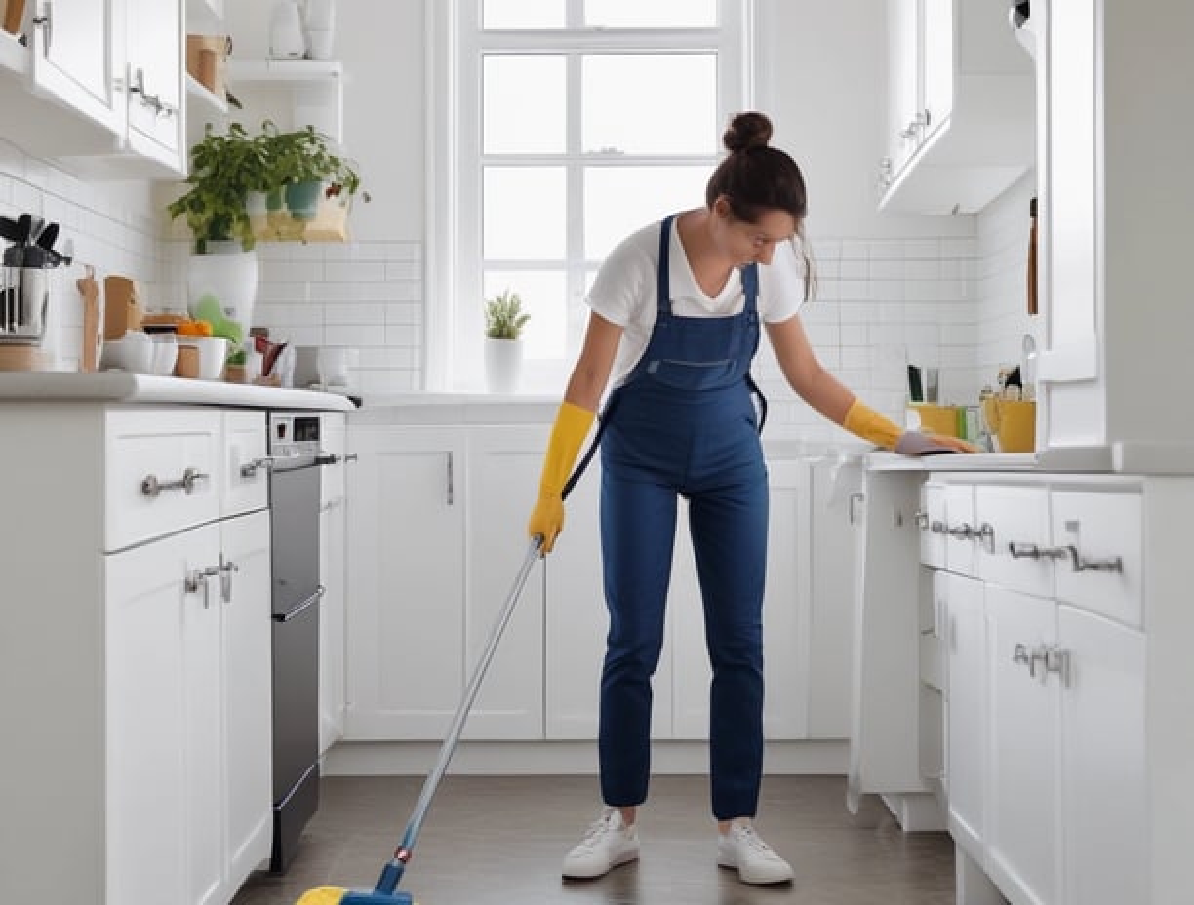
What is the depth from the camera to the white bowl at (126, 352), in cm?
238.9
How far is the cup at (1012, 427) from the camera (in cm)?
274.8
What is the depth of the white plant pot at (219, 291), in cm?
389.3
